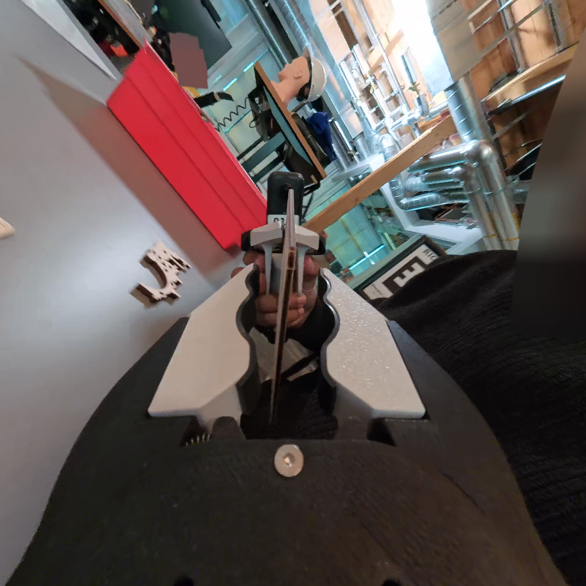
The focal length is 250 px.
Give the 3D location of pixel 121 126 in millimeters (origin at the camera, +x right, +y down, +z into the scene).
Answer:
(-256, -249, 367)

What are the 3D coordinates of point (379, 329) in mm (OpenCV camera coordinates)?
(31, 13, 89)

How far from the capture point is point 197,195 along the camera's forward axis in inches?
15.51

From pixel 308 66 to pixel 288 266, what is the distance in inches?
80.18

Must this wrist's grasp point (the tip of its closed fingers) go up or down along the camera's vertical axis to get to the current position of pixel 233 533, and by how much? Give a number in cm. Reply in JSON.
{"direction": "down", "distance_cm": 5.5}

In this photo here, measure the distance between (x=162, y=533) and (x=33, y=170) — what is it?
234 mm

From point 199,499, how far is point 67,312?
0.134 metres

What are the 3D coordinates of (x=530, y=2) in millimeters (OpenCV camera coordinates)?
(1948, -2381, 2013)

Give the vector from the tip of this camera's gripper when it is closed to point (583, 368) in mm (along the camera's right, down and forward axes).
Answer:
(241, 77, 51)

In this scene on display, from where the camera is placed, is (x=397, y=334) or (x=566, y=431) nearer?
(x=397, y=334)

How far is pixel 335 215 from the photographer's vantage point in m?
2.927

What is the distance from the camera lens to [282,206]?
0.305 m

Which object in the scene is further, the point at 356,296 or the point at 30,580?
the point at 356,296

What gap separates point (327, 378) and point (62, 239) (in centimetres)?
18.4

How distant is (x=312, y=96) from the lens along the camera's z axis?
168.7cm

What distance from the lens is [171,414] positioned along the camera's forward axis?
6.2cm

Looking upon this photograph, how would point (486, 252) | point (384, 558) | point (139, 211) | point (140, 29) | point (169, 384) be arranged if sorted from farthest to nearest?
point (140, 29), point (486, 252), point (139, 211), point (169, 384), point (384, 558)

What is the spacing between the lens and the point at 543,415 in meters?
0.205

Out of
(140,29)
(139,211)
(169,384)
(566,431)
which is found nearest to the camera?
(169,384)

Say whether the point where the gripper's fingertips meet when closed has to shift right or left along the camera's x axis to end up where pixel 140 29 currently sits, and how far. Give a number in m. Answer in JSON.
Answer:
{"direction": "left", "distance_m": 1.370}

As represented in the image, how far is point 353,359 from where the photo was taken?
7.7cm

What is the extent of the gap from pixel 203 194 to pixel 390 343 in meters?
0.396

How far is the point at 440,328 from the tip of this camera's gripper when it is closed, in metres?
0.244

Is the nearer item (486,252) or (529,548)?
(529,548)

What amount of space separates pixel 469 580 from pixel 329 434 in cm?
20.5

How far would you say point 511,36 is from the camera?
220.3cm

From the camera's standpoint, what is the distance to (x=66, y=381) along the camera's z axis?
109 mm
